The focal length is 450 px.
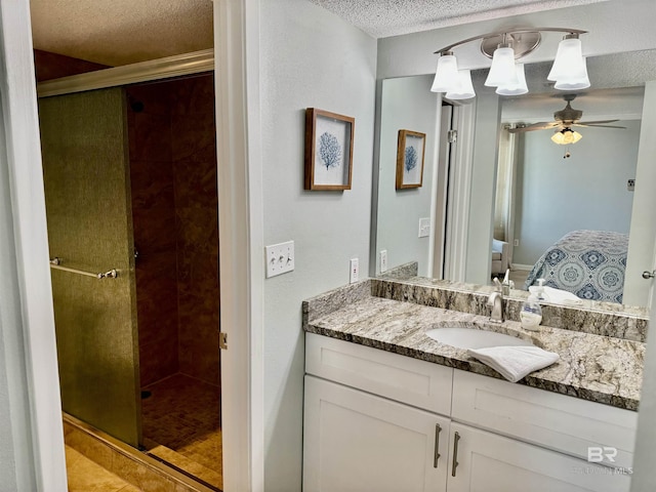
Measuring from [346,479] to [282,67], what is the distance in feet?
4.89

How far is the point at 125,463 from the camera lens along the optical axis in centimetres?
210

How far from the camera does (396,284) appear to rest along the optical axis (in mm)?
2068

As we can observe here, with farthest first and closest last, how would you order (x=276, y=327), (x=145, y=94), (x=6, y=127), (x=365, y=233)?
(x=145, y=94)
(x=365, y=233)
(x=276, y=327)
(x=6, y=127)

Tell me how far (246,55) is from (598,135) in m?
1.28

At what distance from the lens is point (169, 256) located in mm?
3033

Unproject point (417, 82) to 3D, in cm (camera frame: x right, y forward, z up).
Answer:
(39, 196, 70)

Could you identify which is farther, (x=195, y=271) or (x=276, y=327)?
(x=195, y=271)

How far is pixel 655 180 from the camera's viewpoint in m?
1.56

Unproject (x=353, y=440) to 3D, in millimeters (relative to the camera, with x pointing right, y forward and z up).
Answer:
(92, 1665, -712)

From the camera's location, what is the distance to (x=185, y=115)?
9.45ft

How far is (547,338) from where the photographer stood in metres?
1.60

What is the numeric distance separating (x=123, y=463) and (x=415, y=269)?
64.2 inches

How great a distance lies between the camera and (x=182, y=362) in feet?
10.4

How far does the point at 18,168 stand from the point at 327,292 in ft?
3.92

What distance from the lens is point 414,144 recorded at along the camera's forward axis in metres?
2.06

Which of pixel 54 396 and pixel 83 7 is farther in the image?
pixel 83 7

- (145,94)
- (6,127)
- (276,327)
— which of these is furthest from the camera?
(145,94)

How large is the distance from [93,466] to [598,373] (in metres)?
2.23

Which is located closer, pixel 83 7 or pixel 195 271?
pixel 83 7

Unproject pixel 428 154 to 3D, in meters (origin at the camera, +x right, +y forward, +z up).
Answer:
(0.46, 2.07, 0.42)

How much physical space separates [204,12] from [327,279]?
1.14m

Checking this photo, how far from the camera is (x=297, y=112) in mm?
1586
